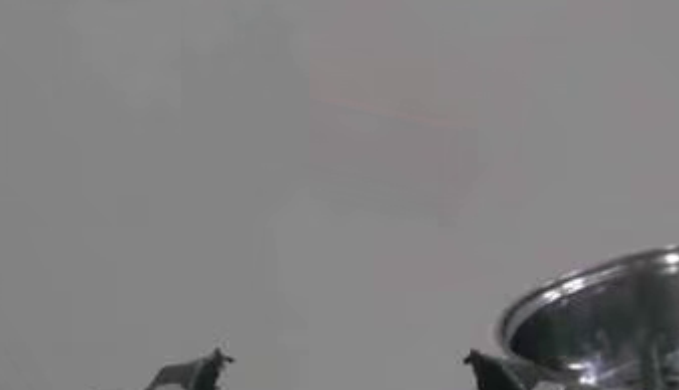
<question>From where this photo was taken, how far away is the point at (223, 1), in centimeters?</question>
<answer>Looks like 57.0cm.</answer>
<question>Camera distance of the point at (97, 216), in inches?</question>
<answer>Depth: 22.9in.</answer>
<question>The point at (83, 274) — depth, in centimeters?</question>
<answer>Maybe 58.7cm.</answer>
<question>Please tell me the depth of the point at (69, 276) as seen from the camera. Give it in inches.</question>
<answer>It's 23.1in away.</answer>
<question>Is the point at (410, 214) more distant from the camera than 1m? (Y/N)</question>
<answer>N</answer>
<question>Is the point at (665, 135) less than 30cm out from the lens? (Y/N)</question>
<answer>N</answer>
